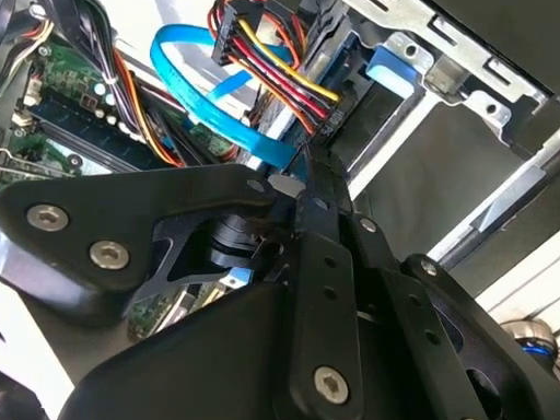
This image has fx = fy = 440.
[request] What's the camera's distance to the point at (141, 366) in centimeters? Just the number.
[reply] 6
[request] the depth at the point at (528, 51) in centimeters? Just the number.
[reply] 12
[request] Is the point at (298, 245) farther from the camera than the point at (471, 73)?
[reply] no
